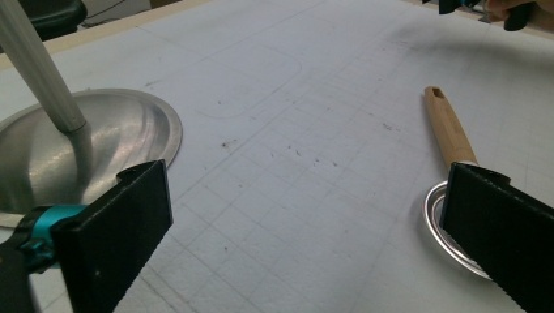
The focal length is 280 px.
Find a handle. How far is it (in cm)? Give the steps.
Pixel: (456, 150)
Edge pixels: (434, 131), (458, 123)
Size in pixels = √((458 − 434)² + (131 − 123)²) = 25 px
Actual size ≈ 2.0 cm
Distance from the camera = focal length × actual size ÷ size in pixels = 280 × 2.0 ÷ 25 = 22.4 cm
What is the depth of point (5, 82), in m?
0.265
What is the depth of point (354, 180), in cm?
21.1
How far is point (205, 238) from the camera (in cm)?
17.0
